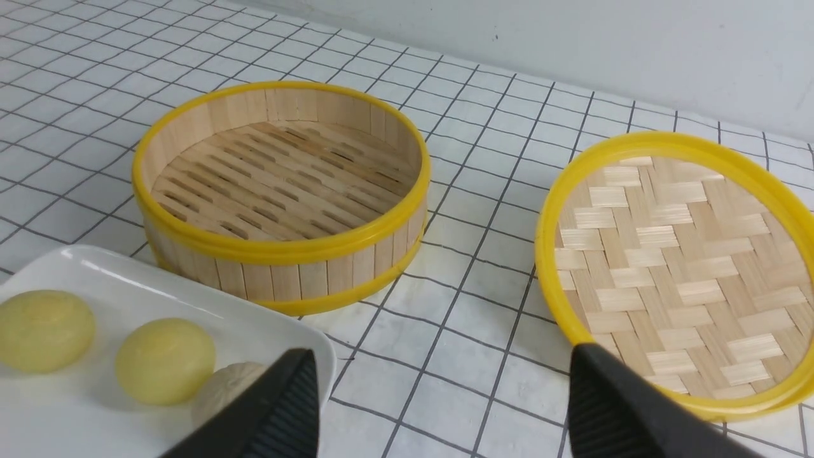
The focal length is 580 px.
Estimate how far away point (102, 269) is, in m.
0.412
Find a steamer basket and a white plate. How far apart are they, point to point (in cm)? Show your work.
Steamer basket: at (281, 166), depth ≈ 50.0 cm
White plate: at (68, 414), depth ≈ 34.1 cm
Offset across the image ≈ 18.8 cm
Depth offset = 50.0 − 34.1 = 15.9 cm
Straight-line distance = √(offset across the image² + depth offset²) = √(18.8² + 15.9²) = 24.6 cm
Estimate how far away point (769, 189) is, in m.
0.449
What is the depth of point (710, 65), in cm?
63.3
